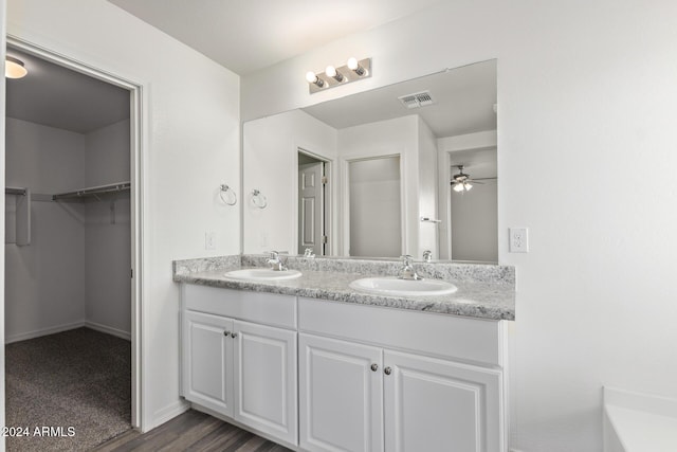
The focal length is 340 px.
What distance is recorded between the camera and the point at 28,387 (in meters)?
2.45

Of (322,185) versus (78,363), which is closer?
(322,185)

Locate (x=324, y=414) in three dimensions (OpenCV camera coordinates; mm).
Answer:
(-66, 864, 1561)

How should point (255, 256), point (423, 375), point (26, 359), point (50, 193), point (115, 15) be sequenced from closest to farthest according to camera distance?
point (423, 375) → point (115, 15) → point (255, 256) → point (26, 359) → point (50, 193)

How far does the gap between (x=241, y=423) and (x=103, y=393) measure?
1.19 metres

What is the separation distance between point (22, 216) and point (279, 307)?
346 cm

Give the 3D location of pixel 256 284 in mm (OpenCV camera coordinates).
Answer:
(-424, 301, 1758)

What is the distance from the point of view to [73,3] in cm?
166

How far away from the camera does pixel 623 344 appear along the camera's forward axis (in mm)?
1434

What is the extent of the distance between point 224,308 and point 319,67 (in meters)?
1.63

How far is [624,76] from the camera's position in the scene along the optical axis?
143 cm

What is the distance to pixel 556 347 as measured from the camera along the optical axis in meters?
1.55

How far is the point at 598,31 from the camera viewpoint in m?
1.48

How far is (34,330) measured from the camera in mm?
3643

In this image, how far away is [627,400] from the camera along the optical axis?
1.41m

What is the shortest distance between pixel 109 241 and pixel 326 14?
3.42m

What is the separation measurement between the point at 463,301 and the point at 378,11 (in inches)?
62.6

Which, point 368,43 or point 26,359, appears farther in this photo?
point 26,359

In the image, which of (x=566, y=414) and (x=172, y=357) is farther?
(x=172, y=357)

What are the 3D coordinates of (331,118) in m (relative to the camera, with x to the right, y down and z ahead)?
(-0.05, -0.71, 2.23)

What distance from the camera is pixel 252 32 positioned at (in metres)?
2.05

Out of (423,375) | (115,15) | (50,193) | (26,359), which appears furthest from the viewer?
(50,193)

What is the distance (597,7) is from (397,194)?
1.21 m
